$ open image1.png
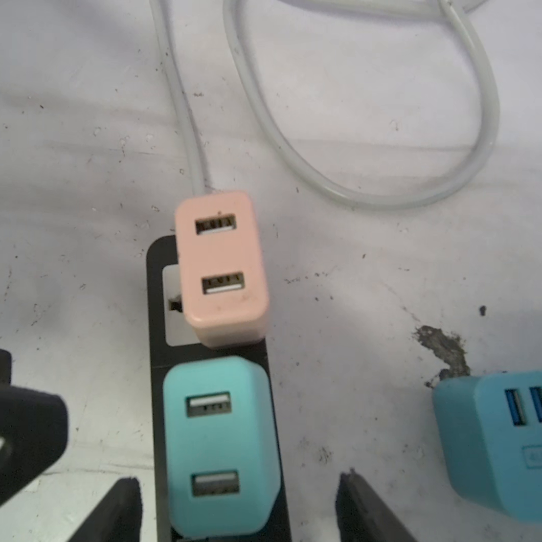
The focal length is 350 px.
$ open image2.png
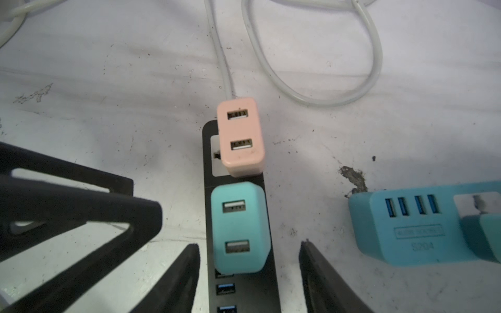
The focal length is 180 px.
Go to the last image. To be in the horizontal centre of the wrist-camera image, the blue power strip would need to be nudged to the left.
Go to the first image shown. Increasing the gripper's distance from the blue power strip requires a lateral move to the left.
